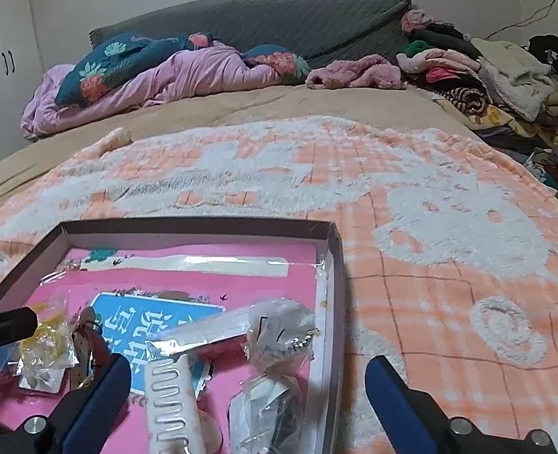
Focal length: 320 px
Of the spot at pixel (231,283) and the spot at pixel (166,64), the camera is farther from the spot at pixel (166,64).
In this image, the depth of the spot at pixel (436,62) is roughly 1.23 m.
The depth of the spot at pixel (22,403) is 0.15 m.
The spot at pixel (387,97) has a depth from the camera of 1.05 m.
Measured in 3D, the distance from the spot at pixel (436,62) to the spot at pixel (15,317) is 1.65 m.
